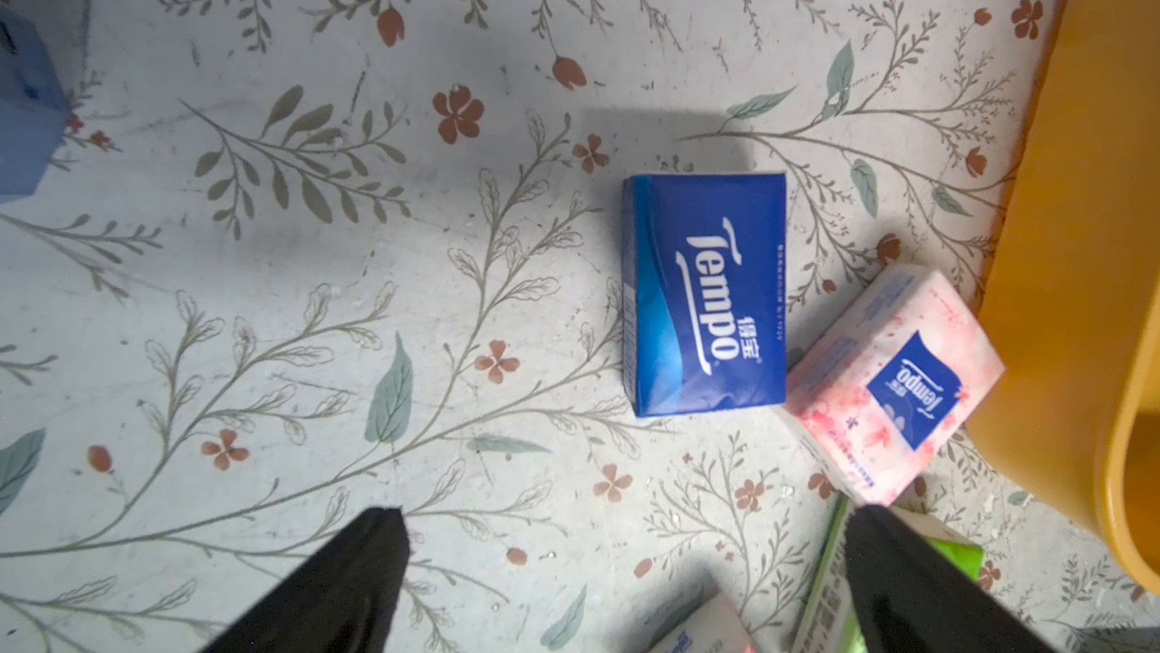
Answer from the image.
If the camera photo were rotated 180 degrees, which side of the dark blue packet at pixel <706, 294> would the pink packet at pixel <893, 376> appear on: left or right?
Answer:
left
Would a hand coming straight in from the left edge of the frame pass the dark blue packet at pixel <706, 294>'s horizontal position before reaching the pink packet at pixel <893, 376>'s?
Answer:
yes
